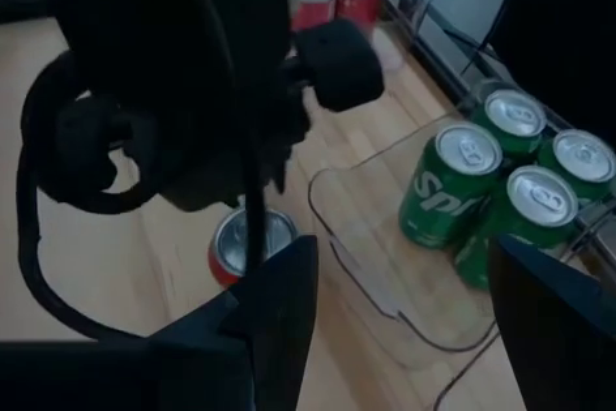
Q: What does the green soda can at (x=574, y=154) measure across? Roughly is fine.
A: 6 centimetres
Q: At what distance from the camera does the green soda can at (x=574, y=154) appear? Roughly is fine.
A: 35 centimetres
